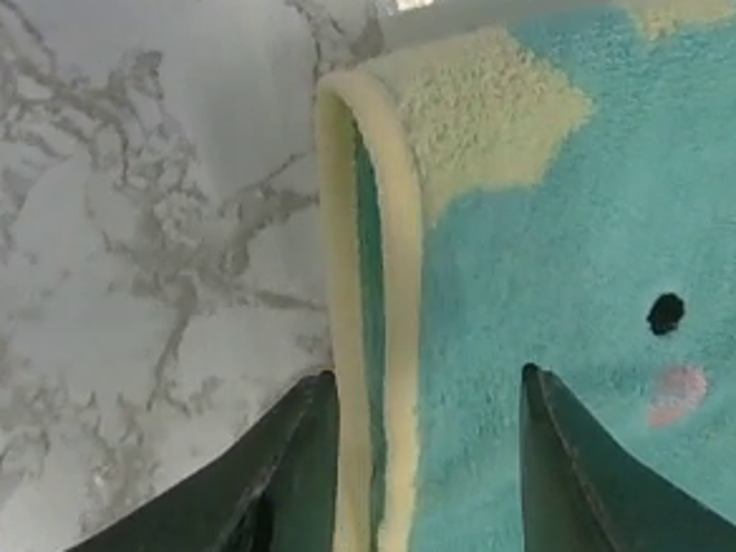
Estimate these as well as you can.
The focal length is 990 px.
The camera's distance to the surface at (704, 6) comes out to six inches.
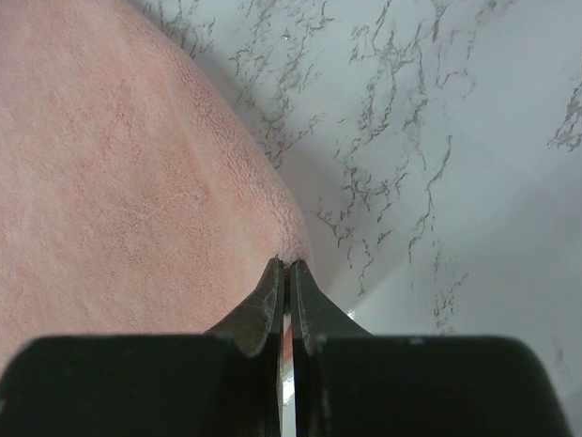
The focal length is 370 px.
The camera's distance to the surface at (268, 295) comes out to four inches.
